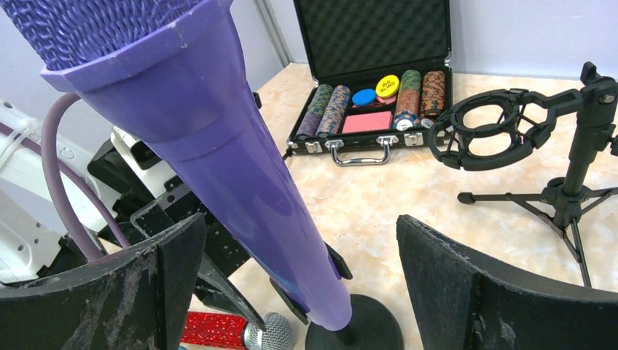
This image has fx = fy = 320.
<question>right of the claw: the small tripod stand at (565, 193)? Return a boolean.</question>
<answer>true</answer>
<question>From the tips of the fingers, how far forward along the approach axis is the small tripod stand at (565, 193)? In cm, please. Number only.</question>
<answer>11.0</answer>
